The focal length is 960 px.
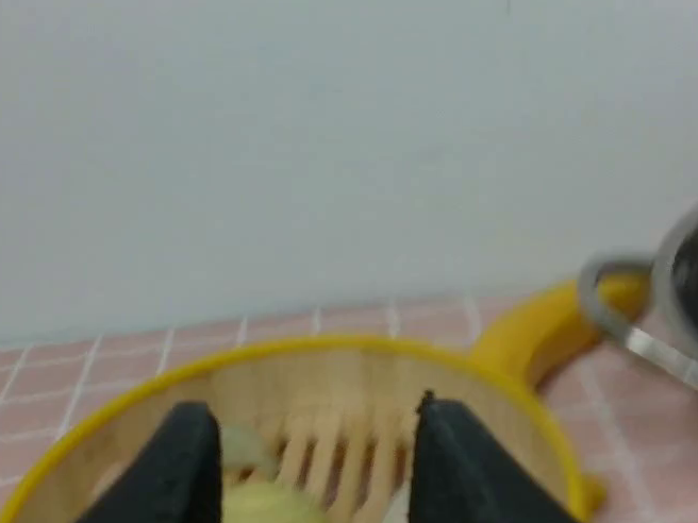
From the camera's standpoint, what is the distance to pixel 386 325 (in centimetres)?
58.0

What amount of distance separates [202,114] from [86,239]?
118 millimetres

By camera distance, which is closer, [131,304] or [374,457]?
[374,457]

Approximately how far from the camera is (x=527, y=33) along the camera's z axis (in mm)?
538

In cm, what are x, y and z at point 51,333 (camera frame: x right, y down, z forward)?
(-20.0, 4.9, 64.0)

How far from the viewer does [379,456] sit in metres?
0.452

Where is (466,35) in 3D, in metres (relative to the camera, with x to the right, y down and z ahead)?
(0.066, -0.127, 0.538)

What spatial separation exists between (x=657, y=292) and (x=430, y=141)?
0.628ft

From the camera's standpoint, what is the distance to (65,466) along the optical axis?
0.408 m

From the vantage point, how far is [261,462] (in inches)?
18.05

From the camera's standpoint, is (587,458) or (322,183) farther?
(322,183)

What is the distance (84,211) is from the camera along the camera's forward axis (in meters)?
0.596

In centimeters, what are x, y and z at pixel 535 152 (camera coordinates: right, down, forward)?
(11.0, -6.5, 57.4)

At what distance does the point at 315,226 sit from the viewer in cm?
59.9

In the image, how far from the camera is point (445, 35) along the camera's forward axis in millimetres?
538

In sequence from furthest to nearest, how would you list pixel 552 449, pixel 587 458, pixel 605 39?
pixel 605 39, pixel 587 458, pixel 552 449

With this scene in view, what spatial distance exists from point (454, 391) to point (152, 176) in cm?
24.0

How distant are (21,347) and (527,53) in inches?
14.42

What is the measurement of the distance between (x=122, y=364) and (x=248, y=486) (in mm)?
223

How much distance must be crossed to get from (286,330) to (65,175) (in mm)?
167

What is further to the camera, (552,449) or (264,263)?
(264,263)

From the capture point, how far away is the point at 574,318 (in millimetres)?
516

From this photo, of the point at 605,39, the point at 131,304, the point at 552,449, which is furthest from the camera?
the point at 131,304
